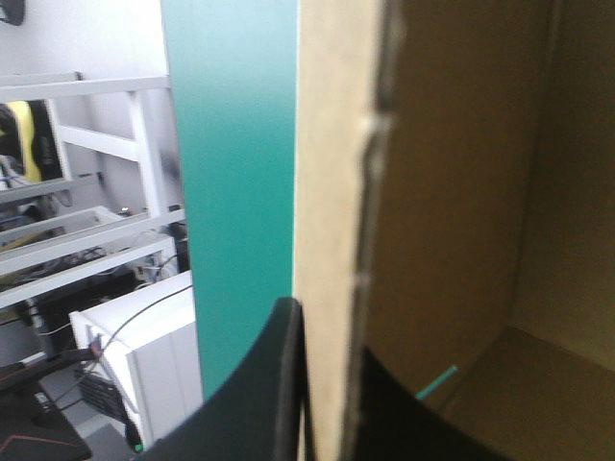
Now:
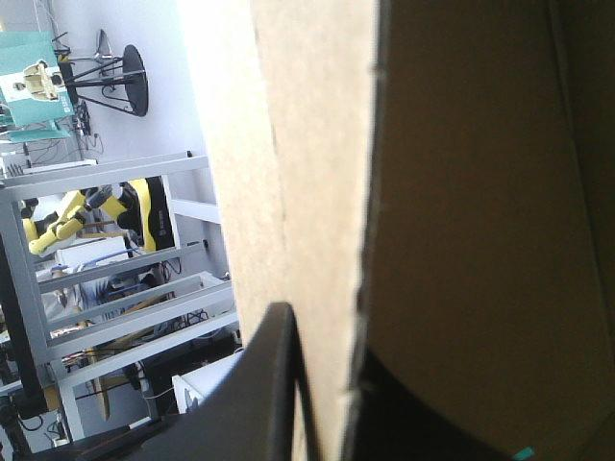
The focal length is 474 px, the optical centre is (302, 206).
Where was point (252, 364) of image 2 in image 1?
on the gripper
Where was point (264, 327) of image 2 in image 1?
on the gripper
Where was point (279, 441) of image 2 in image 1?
on the gripper
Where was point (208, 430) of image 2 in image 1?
on the gripper
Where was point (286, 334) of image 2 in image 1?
on the gripper
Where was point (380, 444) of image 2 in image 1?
on the gripper
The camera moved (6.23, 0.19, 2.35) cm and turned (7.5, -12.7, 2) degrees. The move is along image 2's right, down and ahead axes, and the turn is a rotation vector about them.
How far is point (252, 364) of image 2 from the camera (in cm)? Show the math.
Same point in image 1: it moves with the camera, so can't triangulate
Depth ≈ 8.4 cm
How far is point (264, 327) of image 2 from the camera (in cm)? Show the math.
Same point in image 1: it moves with the camera, so can't triangulate
Depth ≈ 9.9 cm
